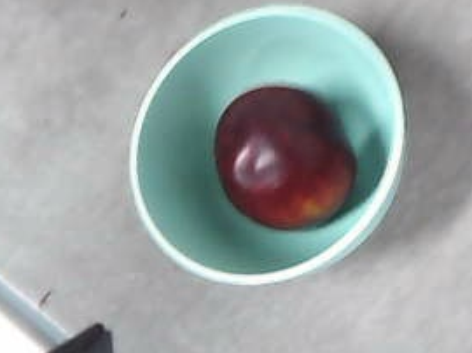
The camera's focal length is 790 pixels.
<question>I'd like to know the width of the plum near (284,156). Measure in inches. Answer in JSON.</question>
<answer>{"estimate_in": 2.0}</answer>
